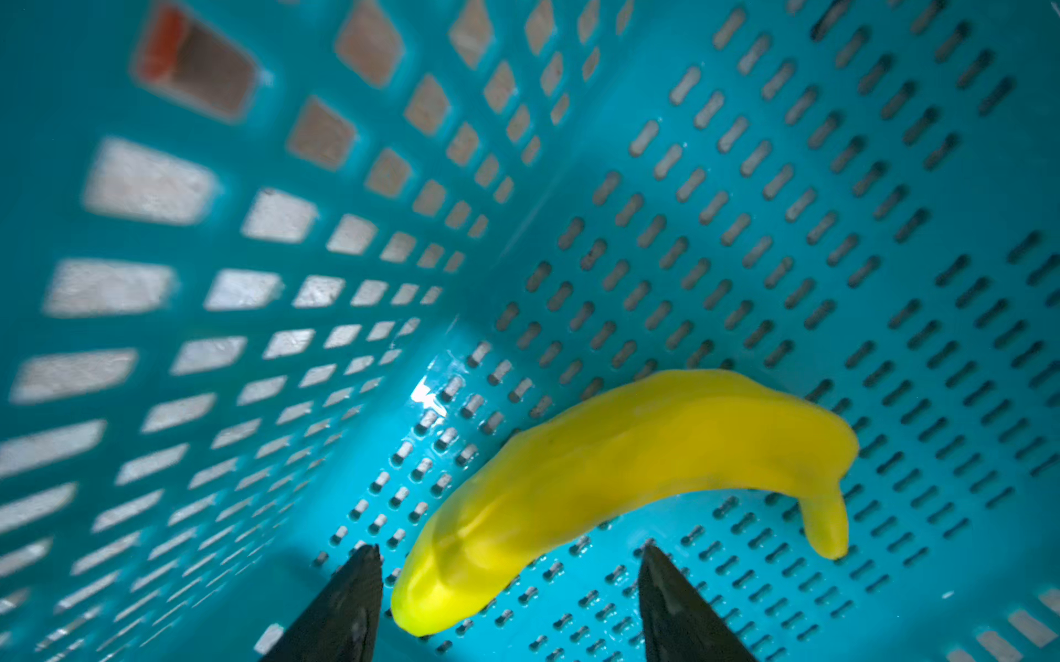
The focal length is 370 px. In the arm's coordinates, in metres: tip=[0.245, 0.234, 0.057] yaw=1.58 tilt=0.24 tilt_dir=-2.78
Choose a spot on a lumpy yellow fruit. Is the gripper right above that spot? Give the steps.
Lumpy yellow fruit: at (690, 431)
Spot straight below the gripper: (509, 544)
Offset right in the picture ≈ 0.047 m
Offset up in the picture ≈ 0.030 m
Picture right, in the arm's axes = (cos(yaw), sin(yaw)) = (cos(1.58), sin(1.58)) = (-0.009, 1.000)
Picture up, in the arm's axes = (-sin(yaw), cos(yaw)) = (-1.000, -0.009)
Move = offset right × picture right + offset up × picture up = 0.047 × (-0.009, 1.000) + 0.030 × (-1.000, -0.009) = (-0.030, 0.047) m
New position = tip + move = (0.245, 0.234) + (-0.030, 0.047) = (0.215, 0.281) m
Length of the move = √((-0.030)² + 0.047²) = 0.056 m
Lined up (within 0.02 m)? 0.056 ≥ 0.02, so no
